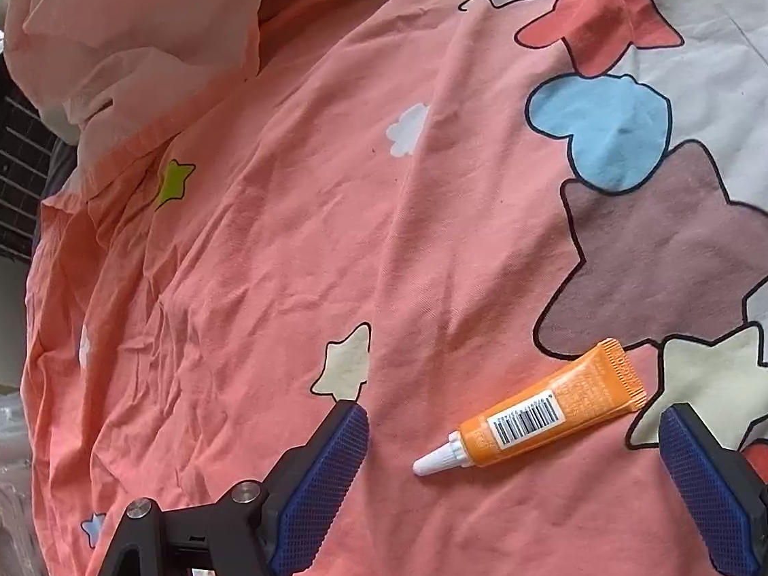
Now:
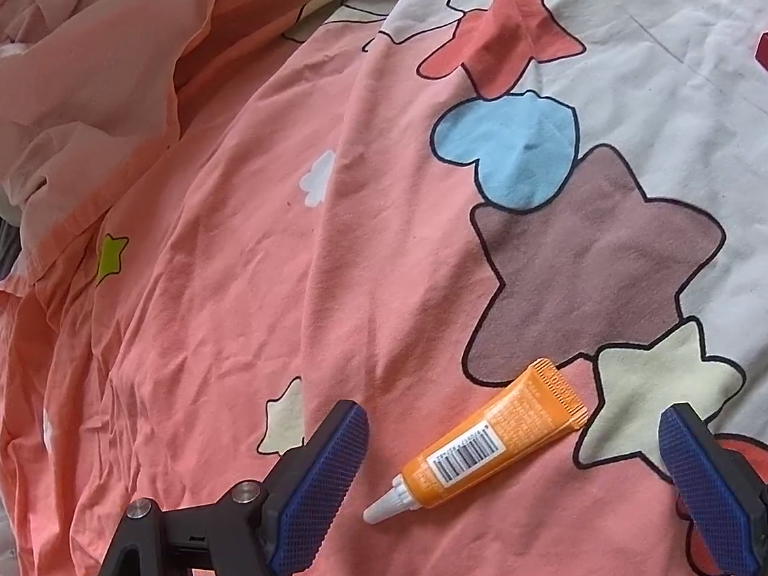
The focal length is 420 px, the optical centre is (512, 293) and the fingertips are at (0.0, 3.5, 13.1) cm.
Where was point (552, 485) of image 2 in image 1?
[601, 461]
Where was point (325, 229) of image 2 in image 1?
[414, 182]
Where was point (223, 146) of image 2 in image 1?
[306, 86]
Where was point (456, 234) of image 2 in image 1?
[544, 205]
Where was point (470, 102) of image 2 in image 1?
[567, 77]
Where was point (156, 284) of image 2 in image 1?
[224, 214]
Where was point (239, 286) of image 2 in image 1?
[312, 225]
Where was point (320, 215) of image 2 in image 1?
[407, 167]
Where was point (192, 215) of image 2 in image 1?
[268, 151]
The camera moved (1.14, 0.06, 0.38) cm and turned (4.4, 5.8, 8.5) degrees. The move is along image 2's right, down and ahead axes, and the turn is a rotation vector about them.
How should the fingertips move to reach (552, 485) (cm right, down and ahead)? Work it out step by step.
Match in image 1: (601, 461)
Lens distortion: too large to triangulate
Estimated depth ≈ 11.5 cm
Right of the camera ≈ 1.2 cm
Down from the camera ≈ 5.7 cm
From the fingertips = (right, down, depth) − fingertips = (1.2, 5.7, 11.5) − (0.0, 3.5, 13.1) = (1.2, 2.2, -1.6) cm
Is that point where the fingertips would close? maybe
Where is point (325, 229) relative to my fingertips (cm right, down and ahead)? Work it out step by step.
Match in image 1: (414, 182)
Lens distortion: too large to triangulate
Estimated depth ≈ 14.0 cm
Right of the camera ≈ -6.7 cm
Down from the camera ≈ -2.3 cm
From the fingertips = (right, down, depth) − fingertips = (-6.7, -2.3, 14.0) − (0.0, 3.5, 13.1) = (-6.7, -5.8, 0.9) cm
Is that point where the fingertips would close? no
